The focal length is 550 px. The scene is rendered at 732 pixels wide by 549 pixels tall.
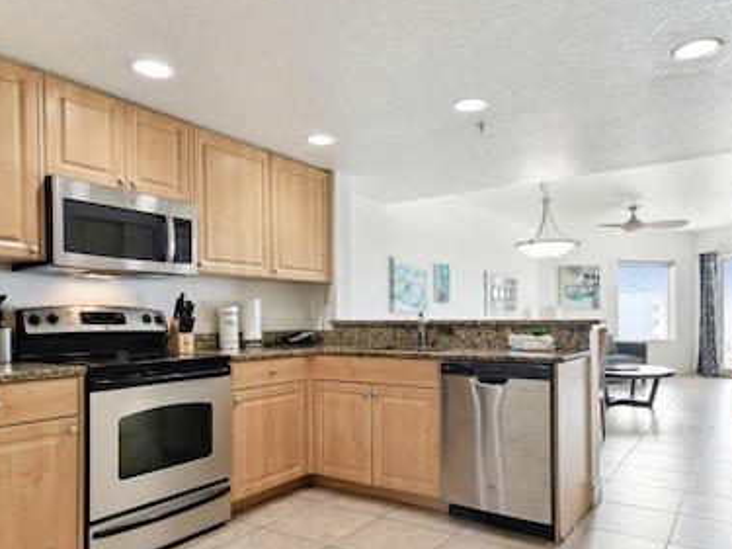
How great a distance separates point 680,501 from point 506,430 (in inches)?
50.5

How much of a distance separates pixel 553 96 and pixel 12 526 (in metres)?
3.03

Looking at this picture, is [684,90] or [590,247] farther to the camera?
[590,247]

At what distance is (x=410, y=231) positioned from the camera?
5.82 metres

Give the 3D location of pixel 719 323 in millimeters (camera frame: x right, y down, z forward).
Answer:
(5762, 812, 8713)

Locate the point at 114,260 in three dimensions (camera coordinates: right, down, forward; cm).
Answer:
(-123, -5, 277)

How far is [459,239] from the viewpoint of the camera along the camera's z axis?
6.75 m

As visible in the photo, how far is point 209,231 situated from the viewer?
3.31 m

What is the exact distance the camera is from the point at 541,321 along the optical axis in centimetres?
309

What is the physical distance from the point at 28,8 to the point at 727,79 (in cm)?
294

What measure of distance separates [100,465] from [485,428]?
1.79 meters

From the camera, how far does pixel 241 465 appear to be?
117 inches

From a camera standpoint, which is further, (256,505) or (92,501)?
(256,505)

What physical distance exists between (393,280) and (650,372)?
2814mm

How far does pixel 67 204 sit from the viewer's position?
260 centimetres

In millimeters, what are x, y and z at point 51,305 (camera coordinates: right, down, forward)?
(-1580, 170, 2844)

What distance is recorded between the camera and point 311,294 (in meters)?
4.34

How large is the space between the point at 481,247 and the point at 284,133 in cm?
434

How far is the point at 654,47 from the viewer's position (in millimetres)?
2335

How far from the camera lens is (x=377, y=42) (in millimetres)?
2329

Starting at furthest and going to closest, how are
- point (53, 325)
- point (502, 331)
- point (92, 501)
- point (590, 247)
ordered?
1. point (590, 247)
2. point (502, 331)
3. point (53, 325)
4. point (92, 501)

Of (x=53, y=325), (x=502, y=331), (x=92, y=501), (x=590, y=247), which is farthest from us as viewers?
(x=590, y=247)
